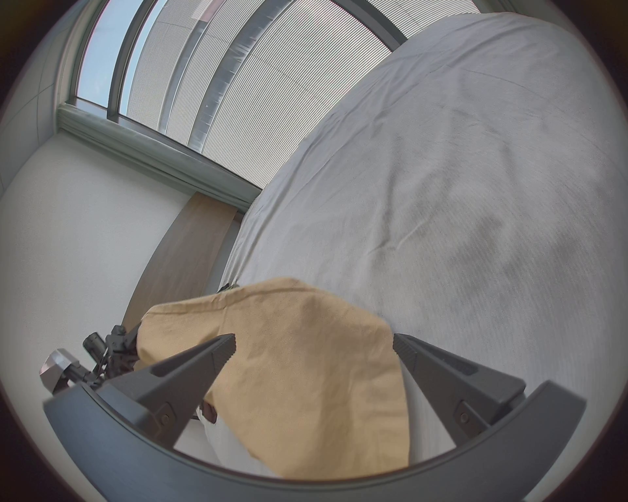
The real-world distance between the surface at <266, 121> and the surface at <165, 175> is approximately 91 cm.
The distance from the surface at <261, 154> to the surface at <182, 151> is 62 cm.
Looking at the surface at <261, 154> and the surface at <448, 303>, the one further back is the surface at <261, 154>.
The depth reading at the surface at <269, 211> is 62 cm.
